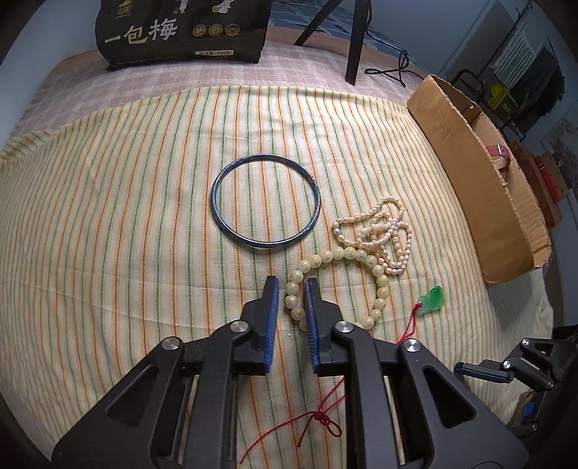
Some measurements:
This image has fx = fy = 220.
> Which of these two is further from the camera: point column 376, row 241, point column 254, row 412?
Point column 376, row 241.
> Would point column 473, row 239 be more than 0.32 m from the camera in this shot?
Nope.
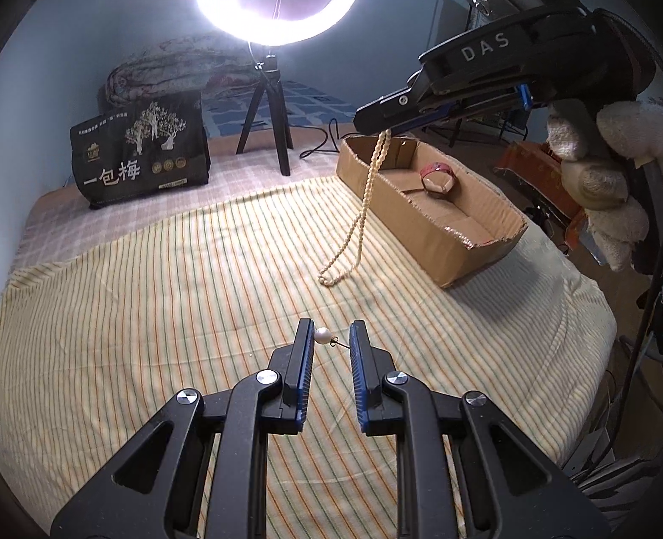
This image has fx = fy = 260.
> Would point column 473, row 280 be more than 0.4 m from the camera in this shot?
Nope.
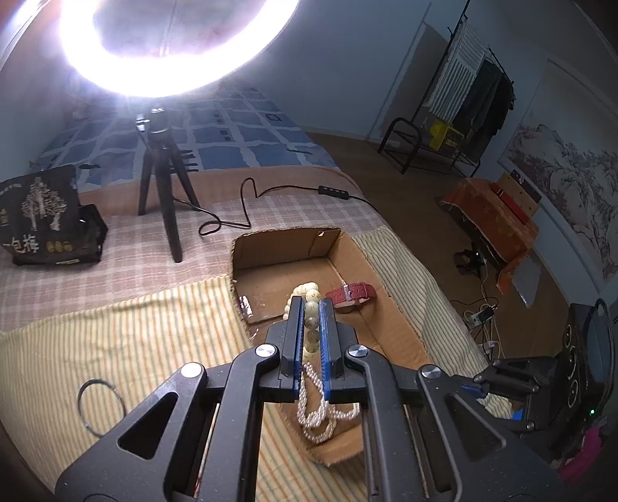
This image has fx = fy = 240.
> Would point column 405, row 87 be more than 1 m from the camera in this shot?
Yep.
